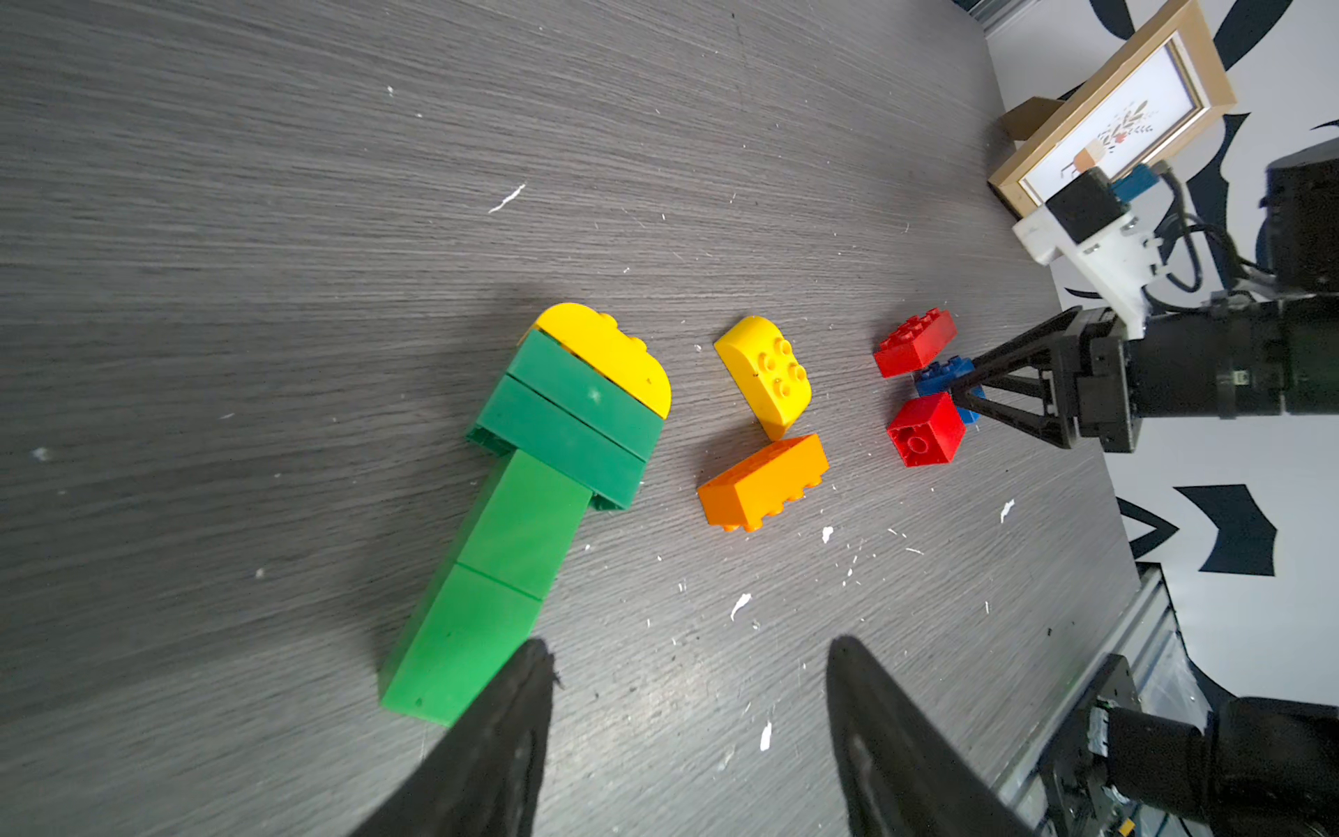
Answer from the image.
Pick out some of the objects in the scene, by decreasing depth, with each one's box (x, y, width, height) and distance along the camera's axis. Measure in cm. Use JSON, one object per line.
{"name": "wooden picture frame", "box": [989, 0, 247, 218], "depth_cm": 49.3}
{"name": "red toy block", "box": [875, 308, 82, 70], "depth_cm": 31.8}
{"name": "yellow toy block", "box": [715, 317, 97, 124], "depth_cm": 24.7}
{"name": "orange toy block", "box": [698, 435, 131, 97], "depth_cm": 21.7}
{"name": "yellow toy block", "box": [533, 303, 139, 116], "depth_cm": 18.4}
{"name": "green toy block", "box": [507, 330, 157, 131], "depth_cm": 17.0}
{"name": "green toy block", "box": [467, 375, 179, 135], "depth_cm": 16.1}
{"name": "green toy block", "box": [448, 449, 144, 153], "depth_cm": 15.7}
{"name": "green toy block", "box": [379, 565, 162, 161], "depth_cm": 14.2}

